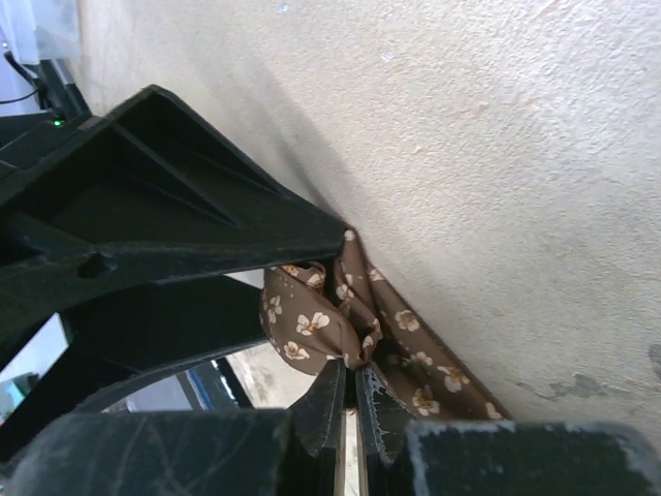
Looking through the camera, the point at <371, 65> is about 13.3 centimeters away.
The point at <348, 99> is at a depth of 14.5 centimeters.
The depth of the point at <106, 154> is 13.6 centimeters.
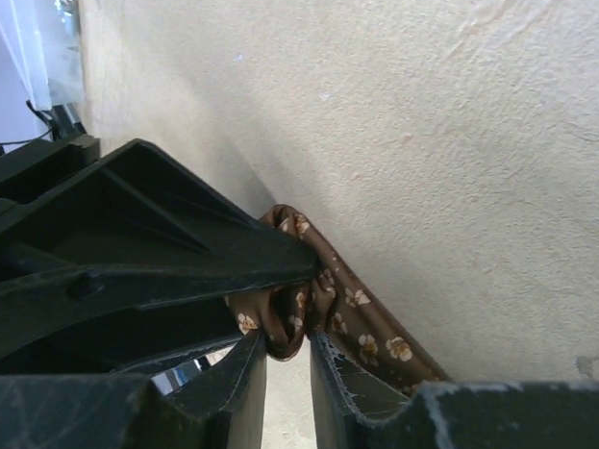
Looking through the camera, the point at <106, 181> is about 13.4 centimeters away.
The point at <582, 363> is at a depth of 9.4 centimeters.
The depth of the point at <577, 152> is 8.2 centimeters.
